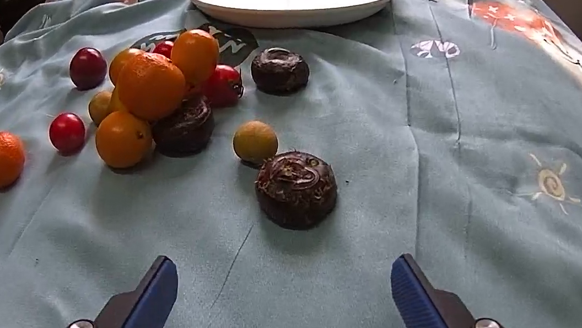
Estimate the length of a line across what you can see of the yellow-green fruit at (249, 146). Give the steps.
Real size ~ 2.7 cm
Edge pixels: (237, 156), (273, 129)
Size in pixels = sqrt((273 - 237)**2 + (156 - 129)**2) = 45 px
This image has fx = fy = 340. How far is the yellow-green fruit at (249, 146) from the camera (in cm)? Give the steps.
Distance from the camera = focal length * real size / size in pixels = 340 * 2.7 / 45 = 20.4 cm
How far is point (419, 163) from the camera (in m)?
0.19
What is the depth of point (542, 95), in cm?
23.2
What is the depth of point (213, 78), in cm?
23.7
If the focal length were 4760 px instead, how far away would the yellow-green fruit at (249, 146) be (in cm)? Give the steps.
Distance from the camera = focal length * real size / size in pixels = 4760 * 2.7 / 45 = 285.6 cm
